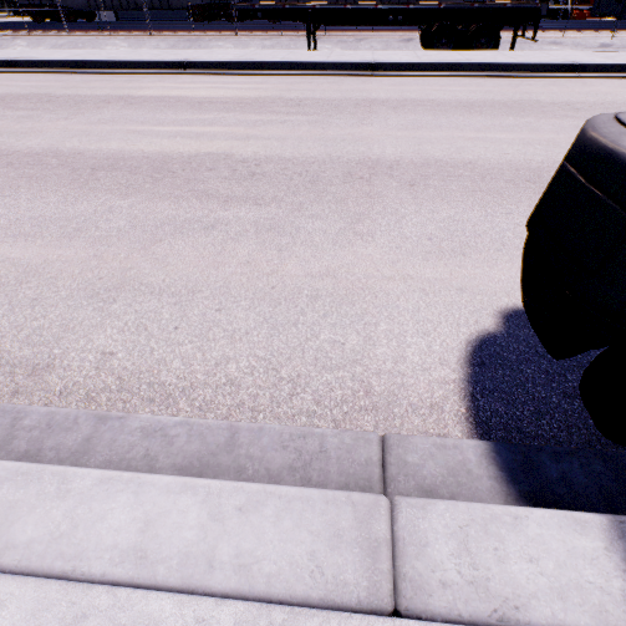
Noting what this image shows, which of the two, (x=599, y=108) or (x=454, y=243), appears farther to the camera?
(x=599, y=108)

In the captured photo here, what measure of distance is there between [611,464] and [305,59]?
11945 millimetres

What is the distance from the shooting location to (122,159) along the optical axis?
16.5 feet

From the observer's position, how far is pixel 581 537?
3.98 feet

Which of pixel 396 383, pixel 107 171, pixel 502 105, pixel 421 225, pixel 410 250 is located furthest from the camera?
pixel 502 105

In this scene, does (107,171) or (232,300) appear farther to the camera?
(107,171)

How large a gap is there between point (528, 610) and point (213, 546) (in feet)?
2.96

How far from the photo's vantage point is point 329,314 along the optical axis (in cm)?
255

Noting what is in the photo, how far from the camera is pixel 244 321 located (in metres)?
2.51

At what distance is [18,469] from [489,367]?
7.04ft

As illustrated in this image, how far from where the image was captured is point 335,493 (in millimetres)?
1343

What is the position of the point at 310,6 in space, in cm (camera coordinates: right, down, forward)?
(-7, -999, 1283)

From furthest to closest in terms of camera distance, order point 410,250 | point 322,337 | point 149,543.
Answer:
point 410,250 → point 322,337 → point 149,543

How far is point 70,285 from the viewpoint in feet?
9.39

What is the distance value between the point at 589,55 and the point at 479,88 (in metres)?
5.32

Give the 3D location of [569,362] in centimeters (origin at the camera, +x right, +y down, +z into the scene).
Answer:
(142, 27, 217)

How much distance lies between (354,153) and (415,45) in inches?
601

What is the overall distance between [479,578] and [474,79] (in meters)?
11.2

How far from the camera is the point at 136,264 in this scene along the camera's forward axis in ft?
10.1

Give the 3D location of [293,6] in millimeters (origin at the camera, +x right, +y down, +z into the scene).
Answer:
(-637, -10028, 12890)

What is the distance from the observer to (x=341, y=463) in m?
1.66

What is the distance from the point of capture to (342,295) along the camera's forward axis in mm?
2703
